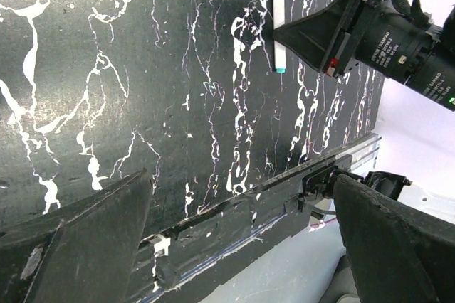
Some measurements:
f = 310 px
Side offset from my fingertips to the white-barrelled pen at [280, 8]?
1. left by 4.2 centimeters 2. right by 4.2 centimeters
2.
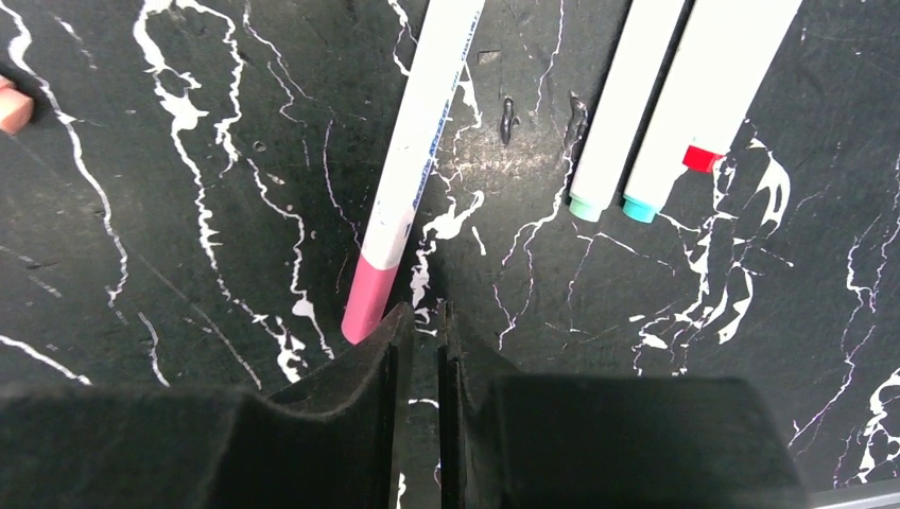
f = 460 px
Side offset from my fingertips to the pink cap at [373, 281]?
left by 1.6 centimeters
